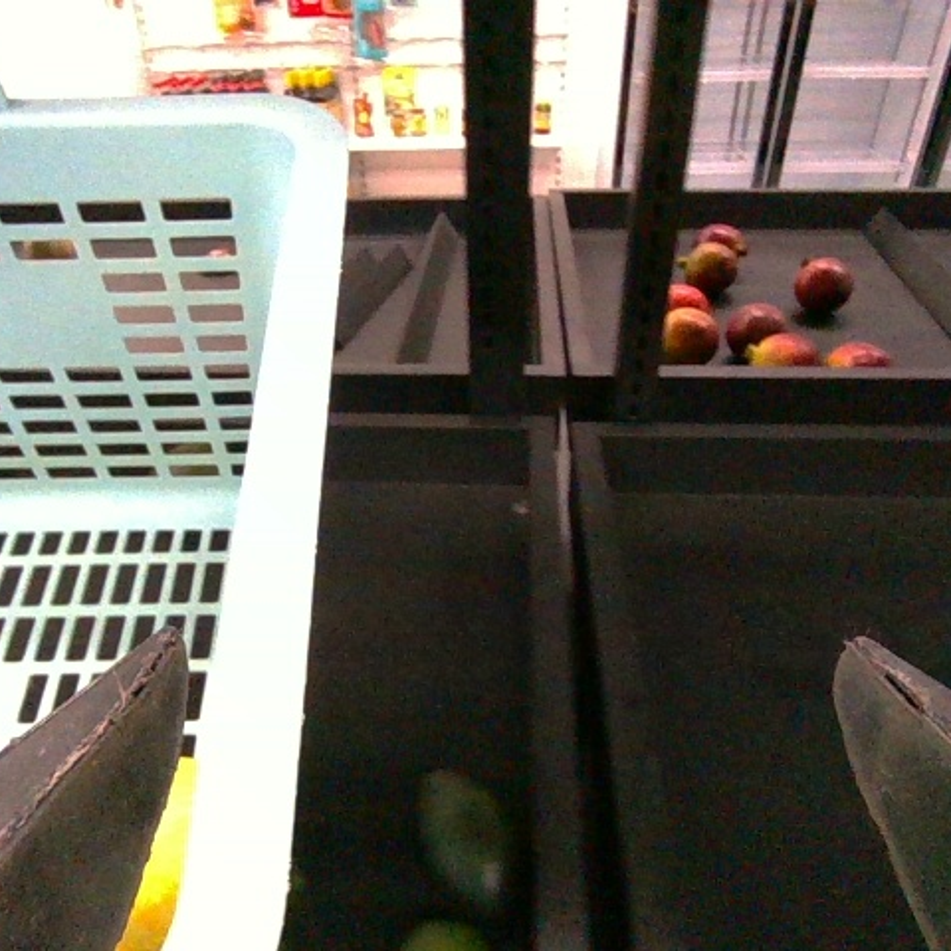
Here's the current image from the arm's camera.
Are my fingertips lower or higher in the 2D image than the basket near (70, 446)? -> In the 2D image, the fingertips appear lower than the basket near (70, 446).
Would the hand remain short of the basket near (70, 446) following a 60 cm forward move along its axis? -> No
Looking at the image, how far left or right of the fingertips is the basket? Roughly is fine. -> From here, 19 cm left.
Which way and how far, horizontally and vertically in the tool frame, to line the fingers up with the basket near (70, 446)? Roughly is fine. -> Move the gripper 19 cm left and 10 cm down.
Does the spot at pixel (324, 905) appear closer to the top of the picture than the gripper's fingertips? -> No.
